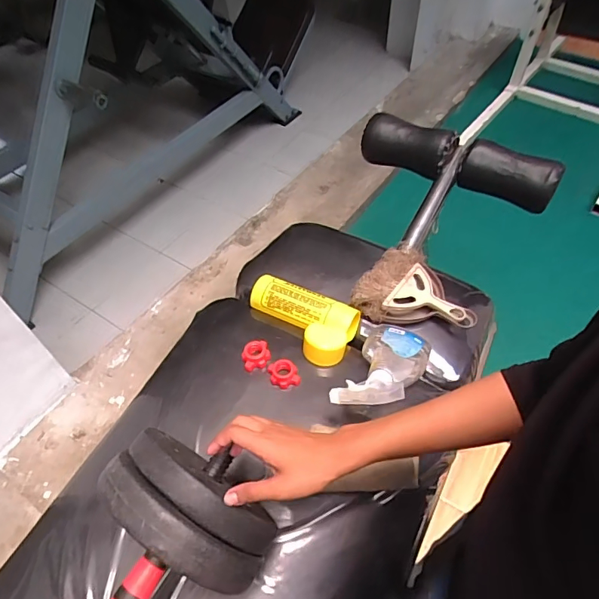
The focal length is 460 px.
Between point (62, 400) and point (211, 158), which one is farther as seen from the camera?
point (211, 158)

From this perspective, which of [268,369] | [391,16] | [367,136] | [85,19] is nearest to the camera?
[268,369]

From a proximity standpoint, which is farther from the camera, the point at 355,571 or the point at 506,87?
the point at 506,87

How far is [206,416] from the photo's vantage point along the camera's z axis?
65.7cm

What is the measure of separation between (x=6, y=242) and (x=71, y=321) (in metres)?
0.610

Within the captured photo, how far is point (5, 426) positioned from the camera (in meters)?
1.220

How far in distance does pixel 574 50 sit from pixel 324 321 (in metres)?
2.082

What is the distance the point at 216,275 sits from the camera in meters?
1.679

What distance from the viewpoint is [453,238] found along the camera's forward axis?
158.6 centimetres

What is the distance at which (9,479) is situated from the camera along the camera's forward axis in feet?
4.010

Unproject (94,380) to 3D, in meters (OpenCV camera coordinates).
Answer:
(-0.615, 0.243, 1.388)

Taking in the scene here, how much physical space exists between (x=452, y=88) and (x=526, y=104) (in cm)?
32.6

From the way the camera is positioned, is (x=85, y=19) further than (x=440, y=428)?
Yes

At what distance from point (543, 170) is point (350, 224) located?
88.5cm

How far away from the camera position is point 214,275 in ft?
5.498

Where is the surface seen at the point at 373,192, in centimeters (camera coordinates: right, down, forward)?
(28.5, -41.4, 179.2)

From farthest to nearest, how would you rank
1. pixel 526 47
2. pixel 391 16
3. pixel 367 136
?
pixel 391 16 > pixel 526 47 > pixel 367 136

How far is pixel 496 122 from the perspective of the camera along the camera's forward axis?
204.0 cm

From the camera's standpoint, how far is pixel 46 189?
66.91 inches

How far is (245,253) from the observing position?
5.675 feet

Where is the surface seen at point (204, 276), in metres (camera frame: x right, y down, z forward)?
(-0.341, -0.083, 1.667)

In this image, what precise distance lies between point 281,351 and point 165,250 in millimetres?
1528

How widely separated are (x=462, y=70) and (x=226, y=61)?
1073 millimetres
